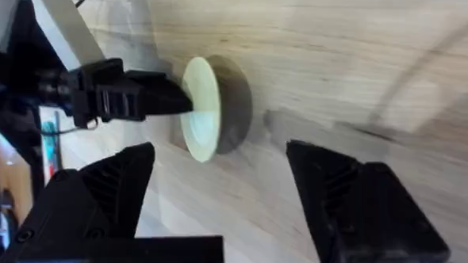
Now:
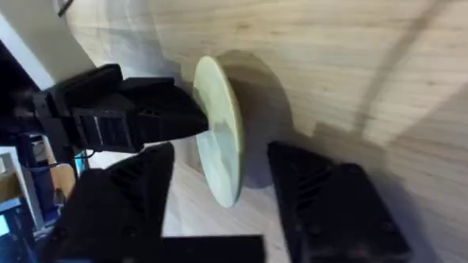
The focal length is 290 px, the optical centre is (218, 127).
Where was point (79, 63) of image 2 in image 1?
[96, 53]
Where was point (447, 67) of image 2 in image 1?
[336, 72]
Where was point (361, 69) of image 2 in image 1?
[295, 71]
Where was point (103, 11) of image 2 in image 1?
[103, 16]
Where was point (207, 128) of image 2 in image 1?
[192, 109]
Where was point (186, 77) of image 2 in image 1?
[176, 73]
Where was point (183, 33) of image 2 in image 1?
[178, 40]
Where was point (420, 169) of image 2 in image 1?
[323, 129]
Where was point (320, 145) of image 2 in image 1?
[270, 119]
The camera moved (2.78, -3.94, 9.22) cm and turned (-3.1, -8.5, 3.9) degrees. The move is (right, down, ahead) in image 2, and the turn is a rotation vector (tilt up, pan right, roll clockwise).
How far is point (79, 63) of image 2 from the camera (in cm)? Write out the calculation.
In image 1: (96, 53)
Lens distortion: small
Corrected for the turn = (96, 53) rotated by (3.1, 8.5, -3.9) degrees = (138, 47)
Shift in x = 138 - 79 = 59 px
Pixels from centre = 138 - 218 = -80 px
Depth = (focal length * move right - pixels from centre * move ahead) / shift = (290 * 2.78 - (-80) * 9.22) / 59 = (806.2 - (-737.6)) / 59 = 1543.8 / 59 = 26.2 cm
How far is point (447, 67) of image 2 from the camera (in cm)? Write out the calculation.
In image 1: (336, 72)
Lens distortion: small
Corrected for the turn = (336, 72) rotated by (3.1, 8.5, -3.9) degrees = (387, 40)
Shift in x = 387 - 447 = -60 px
Pixels from centre = 387 - 218 = 169 px
Depth = (focal length * move right - pixels from centre * move ahead) / shift = (290 * 2.78 - 169 * 9.22) / (-60) = (806.2 - 1558.18) / (-60) = -751.98 / (-60) = 12.5 cm
